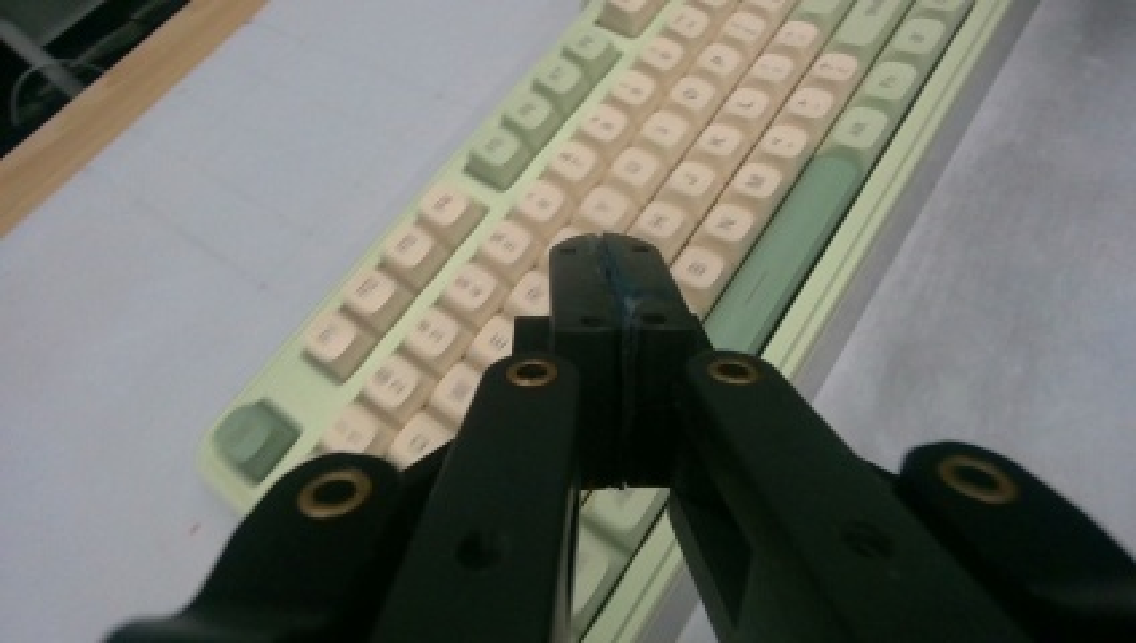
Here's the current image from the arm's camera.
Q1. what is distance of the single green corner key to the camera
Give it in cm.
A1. It's roughly 17.0 cm from the lens.

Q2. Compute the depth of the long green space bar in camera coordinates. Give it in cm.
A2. Roughly 17.9 cm from the viewpoint.

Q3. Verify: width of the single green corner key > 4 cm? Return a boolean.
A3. false

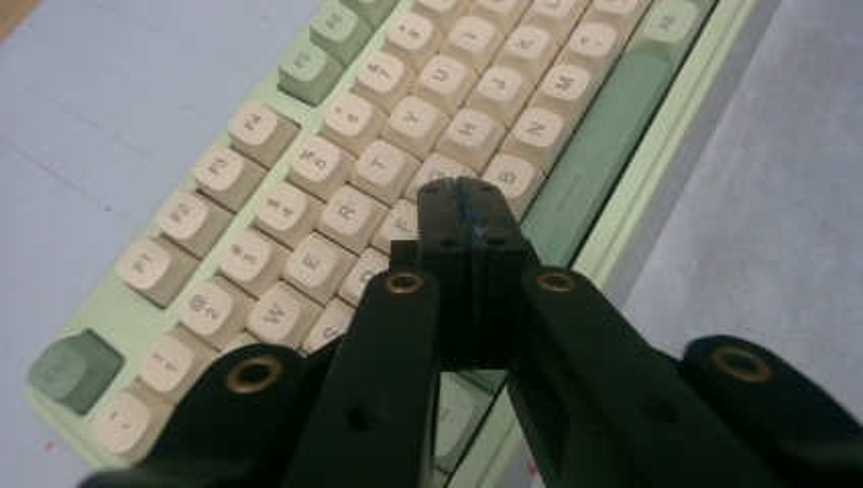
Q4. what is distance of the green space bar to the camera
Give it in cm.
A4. It's roughly 13.4 cm from the lens.

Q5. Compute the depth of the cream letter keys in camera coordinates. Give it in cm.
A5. Roughly 14.4 cm from the viewpoint.

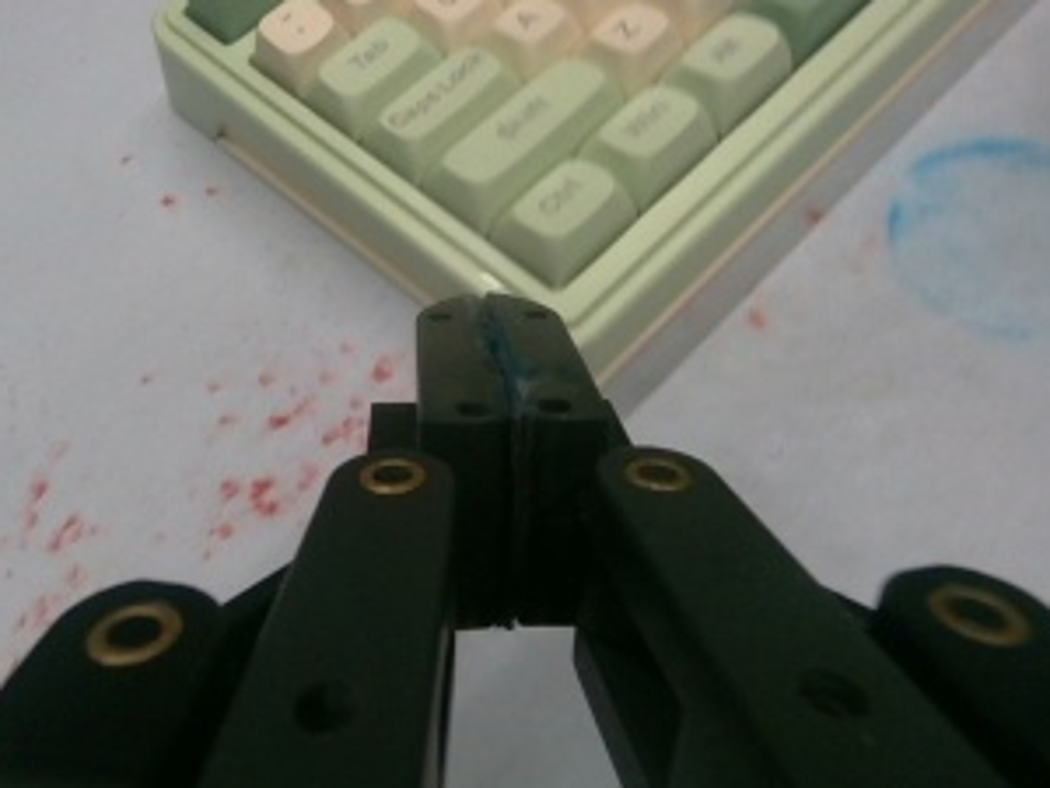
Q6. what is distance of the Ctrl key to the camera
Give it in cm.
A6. It's roughly 13.5 cm from the lens.

